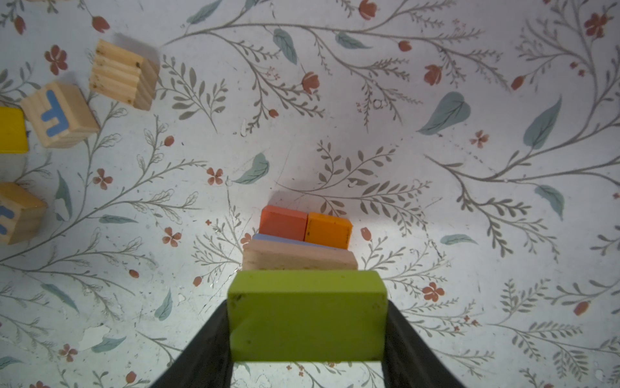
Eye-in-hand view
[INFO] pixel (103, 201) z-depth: 0.158 m
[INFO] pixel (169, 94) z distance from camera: 0.147 m
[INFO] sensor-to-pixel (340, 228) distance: 0.137 m
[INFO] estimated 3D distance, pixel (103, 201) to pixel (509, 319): 0.304 m
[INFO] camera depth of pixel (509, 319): 0.155 m
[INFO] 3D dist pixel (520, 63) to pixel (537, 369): 0.201 m
